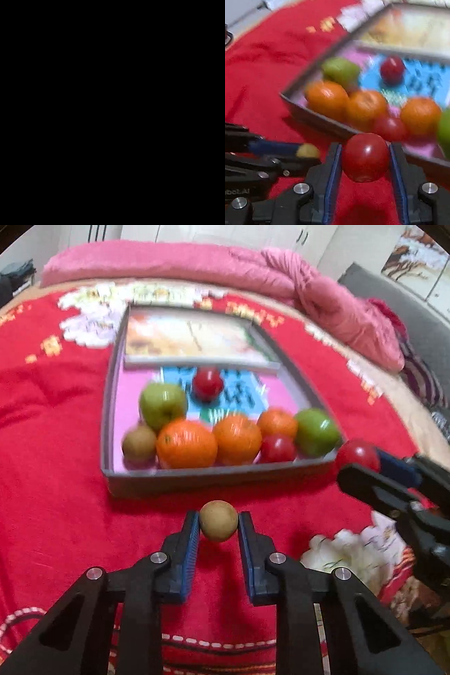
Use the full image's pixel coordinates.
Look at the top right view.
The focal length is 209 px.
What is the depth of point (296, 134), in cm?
21.8
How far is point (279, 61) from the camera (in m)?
0.358
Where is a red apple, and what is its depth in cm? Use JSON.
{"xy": [365, 156], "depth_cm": 10.7}
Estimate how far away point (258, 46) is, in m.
0.393
